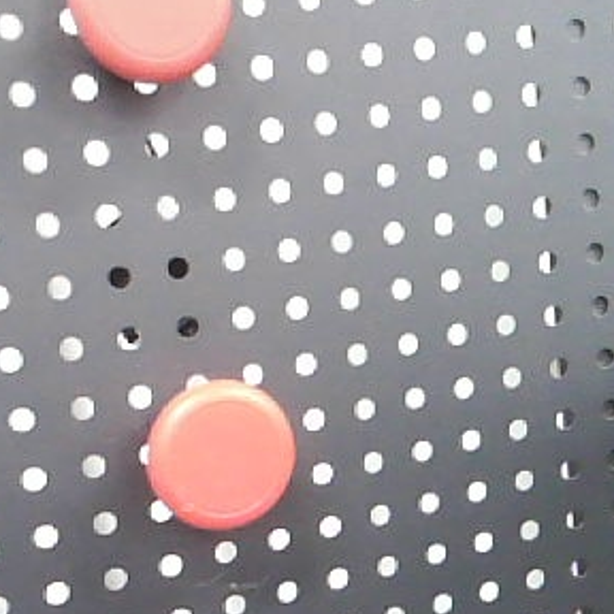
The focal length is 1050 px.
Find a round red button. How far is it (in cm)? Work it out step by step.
Location: (224, 453)
Opposite edges: (170, 506), (274, 402)
Span in the image = √((274 - 170)² + (506 - 402)²) = 147 px
True span ≈ 3.8 cm
Depth = focal length × true span / span in the image = 1050 × 3.8 / 147 = 27.1 cm
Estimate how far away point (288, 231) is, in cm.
28.5
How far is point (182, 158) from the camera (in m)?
0.275
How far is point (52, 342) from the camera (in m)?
0.272
